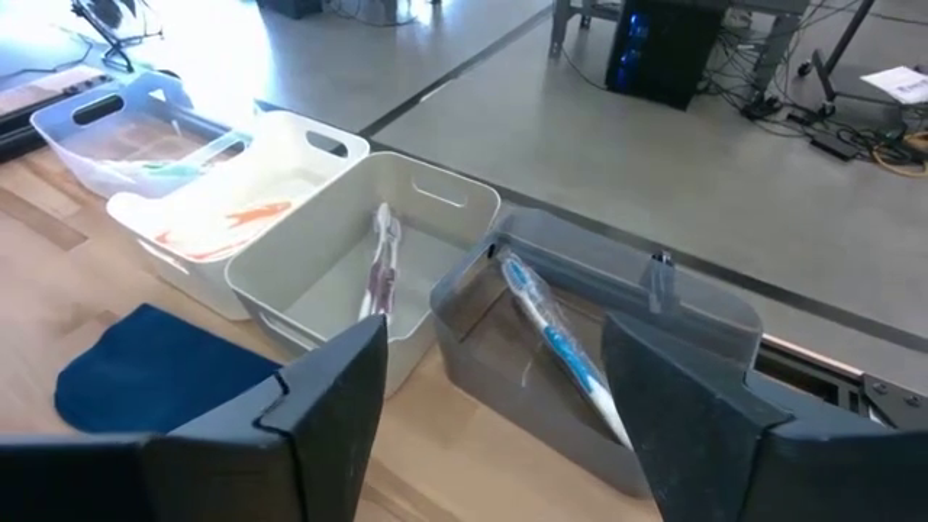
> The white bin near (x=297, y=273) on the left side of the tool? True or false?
true
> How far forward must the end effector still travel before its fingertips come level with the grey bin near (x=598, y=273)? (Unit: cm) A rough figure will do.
Roughly 26 cm.
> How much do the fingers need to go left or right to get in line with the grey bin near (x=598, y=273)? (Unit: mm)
Looks like 101 mm right.
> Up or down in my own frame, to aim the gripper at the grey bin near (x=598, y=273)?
For pointing at the grey bin near (x=598, y=273), the required vertical shift in the gripper's own frame is down.
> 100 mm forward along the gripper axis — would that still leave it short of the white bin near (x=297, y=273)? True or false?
true
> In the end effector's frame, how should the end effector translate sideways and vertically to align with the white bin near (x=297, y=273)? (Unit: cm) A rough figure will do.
The gripper should go 15 cm left and 10 cm down.
